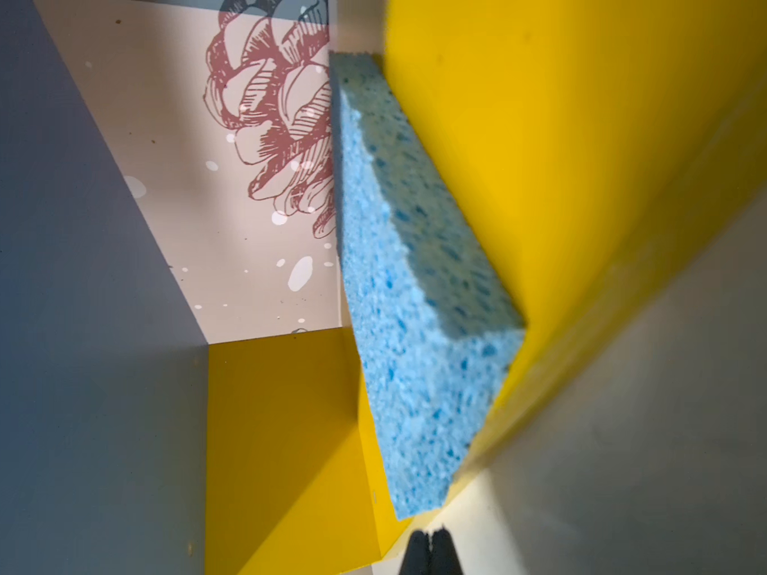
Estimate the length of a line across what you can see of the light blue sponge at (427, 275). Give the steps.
Real span: about 9.8 cm
Edges: (384, 77), (466, 454)
Apparent span = sqrt((466 - 384)^2 + (454 - 77)^2) = 386 px
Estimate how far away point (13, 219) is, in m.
0.13
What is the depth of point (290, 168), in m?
0.41
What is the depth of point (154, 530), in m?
0.20
